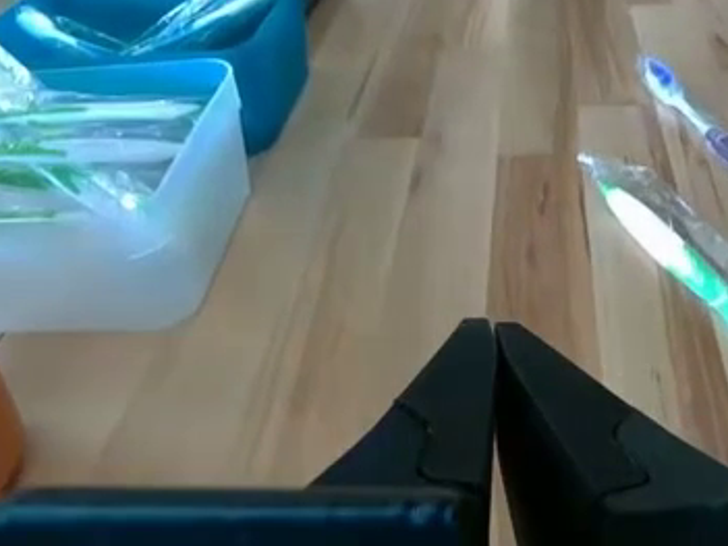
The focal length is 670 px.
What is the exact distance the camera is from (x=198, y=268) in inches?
11.85

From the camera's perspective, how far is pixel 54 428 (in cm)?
27.3

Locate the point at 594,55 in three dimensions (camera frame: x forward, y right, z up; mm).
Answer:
(432, 154, 146)

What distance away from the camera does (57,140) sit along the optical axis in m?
0.320

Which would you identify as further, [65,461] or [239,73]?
[239,73]

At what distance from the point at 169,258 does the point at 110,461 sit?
0.078 m

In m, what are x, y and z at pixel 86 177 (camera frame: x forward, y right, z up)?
(0.324, -0.128, 0.045)

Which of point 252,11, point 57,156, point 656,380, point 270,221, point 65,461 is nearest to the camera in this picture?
point 656,380

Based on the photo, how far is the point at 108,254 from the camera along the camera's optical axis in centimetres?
26.4

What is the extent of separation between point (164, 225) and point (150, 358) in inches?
2.43

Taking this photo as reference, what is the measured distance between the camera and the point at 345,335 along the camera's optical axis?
0.930 feet

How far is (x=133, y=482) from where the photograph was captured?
9.77 inches

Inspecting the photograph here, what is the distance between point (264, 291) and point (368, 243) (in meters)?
0.054

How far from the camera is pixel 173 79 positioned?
349mm

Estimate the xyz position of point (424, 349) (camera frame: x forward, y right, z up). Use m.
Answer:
(0.270, 0.025, -0.031)

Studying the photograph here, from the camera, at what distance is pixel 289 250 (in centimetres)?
33.1

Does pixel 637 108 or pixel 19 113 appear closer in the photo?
pixel 19 113

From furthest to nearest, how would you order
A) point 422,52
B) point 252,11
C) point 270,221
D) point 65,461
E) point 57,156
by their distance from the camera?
point 422,52
point 252,11
point 270,221
point 57,156
point 65,461

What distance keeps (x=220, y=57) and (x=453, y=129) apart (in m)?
0.135

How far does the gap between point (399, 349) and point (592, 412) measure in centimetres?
20.2

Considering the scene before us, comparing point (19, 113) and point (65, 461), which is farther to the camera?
point (19, 113)

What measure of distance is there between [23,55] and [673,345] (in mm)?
415

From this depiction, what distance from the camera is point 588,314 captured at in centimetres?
26.9
